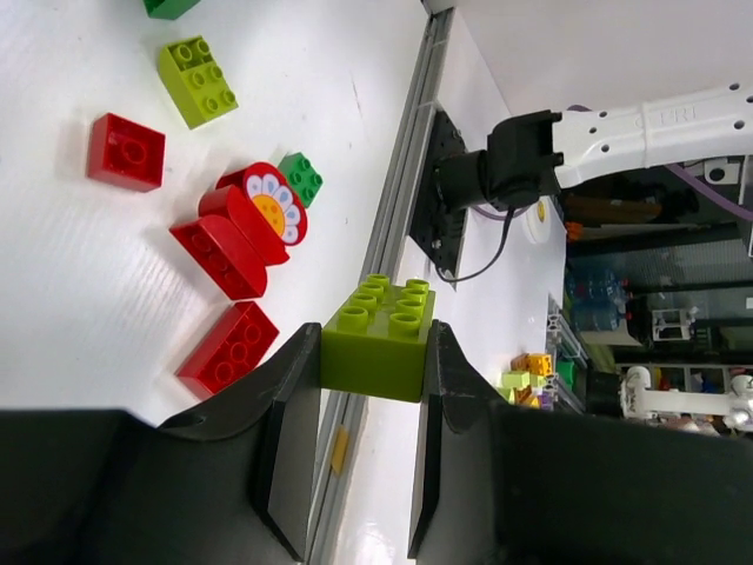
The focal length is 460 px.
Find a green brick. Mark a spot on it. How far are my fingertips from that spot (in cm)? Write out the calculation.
Where the fingertips would meet: at (357, 338), depth ≈ 14.9 cm
Green brick: at (197, 87), depth ≈ 28.5 cm
Forward = object depth − fingertip depth = 28.5 − 14.9 = 13.6 cm
Right of the fingertips ≈ -10.6 cm
Down from the fingertips ≈ -14.0 cm
Distance = √(forward² + right² + down²) = √(13.6² + (-10.6)² + (-14.0)²) = 22.2 cm
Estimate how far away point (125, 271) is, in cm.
26.0
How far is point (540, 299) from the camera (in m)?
0.89
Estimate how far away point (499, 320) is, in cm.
70.7
